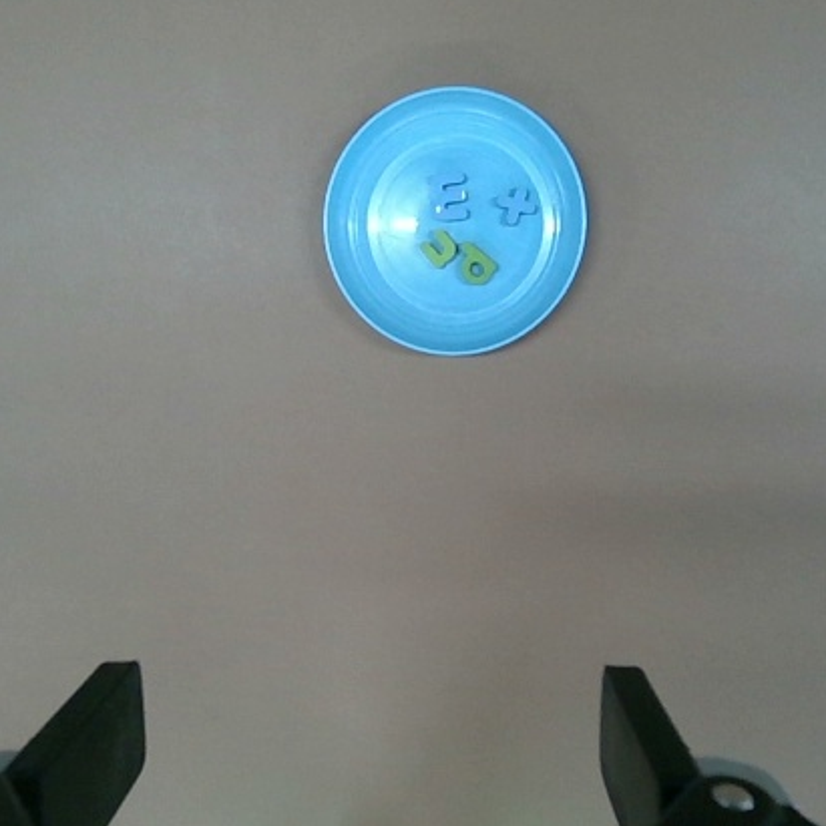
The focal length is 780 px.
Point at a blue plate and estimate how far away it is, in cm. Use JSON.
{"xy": [457, 212], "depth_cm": 60.7}
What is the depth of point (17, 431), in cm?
66.0
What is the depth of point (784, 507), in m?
0.635
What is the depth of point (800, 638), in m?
0.652
